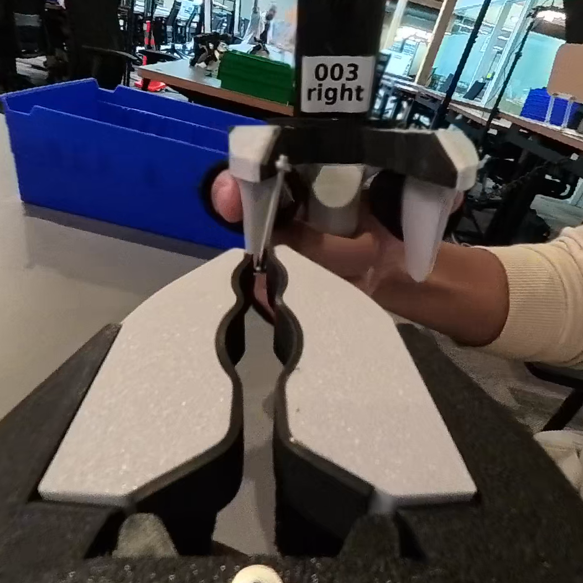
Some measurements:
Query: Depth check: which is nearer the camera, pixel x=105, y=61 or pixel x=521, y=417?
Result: Pixel x=521, y=417
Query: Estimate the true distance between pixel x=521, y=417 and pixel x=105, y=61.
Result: 226.5 cm
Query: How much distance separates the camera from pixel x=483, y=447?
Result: 7.2 cm
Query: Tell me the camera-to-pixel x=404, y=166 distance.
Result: 16.3 cm
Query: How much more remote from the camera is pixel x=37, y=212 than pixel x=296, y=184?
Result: 20.8 cm
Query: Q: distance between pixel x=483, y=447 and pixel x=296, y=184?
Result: 17.3 cm
